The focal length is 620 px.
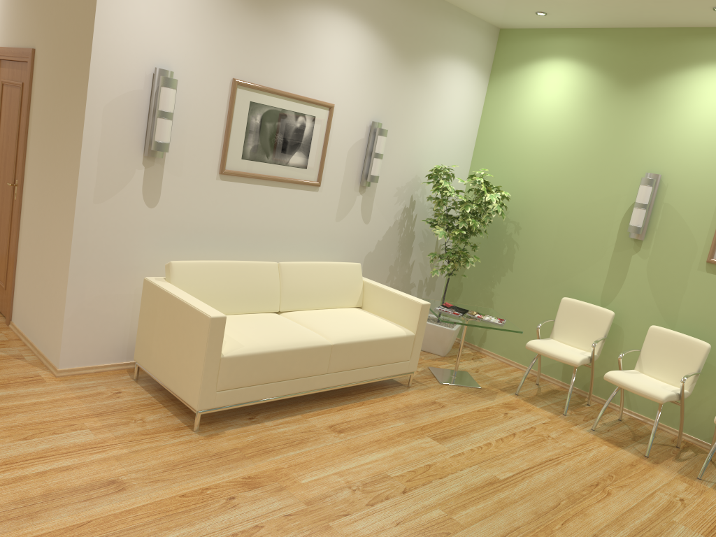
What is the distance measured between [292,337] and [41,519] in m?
1.90

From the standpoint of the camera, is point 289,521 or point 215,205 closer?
point 289,521

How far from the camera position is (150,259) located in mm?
4415

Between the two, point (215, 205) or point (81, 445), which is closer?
point (81, 445)

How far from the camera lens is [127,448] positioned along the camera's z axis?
3.45 m

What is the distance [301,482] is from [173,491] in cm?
69

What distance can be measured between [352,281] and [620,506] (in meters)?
2.64

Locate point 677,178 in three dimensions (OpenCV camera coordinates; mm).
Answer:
(2712, -762, 5258)

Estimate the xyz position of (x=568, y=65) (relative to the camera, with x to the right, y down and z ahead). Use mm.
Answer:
(2016, -1949, 5950)

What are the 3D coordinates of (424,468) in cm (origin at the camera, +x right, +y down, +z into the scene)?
(42, 124, 387)

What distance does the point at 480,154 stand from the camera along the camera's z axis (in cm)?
665

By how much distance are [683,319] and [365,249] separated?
9.28 ft

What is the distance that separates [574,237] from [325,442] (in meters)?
3.30

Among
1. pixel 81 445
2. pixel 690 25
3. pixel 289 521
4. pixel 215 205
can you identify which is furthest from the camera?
pixel 690 25

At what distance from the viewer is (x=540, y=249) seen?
20.2 feet

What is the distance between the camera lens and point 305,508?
320 centimetres

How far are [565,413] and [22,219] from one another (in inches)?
182

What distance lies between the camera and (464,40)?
614 cm

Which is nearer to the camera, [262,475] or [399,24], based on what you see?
[262,475]

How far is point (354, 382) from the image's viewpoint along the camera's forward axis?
15.4 feet

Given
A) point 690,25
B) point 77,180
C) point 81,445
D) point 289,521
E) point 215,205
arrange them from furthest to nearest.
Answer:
1. point 690,25
2. point 215,205
3. point 77,180
4. point 81,445
5. point 289,521

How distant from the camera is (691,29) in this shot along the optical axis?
17.0ft

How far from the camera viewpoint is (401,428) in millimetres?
4366
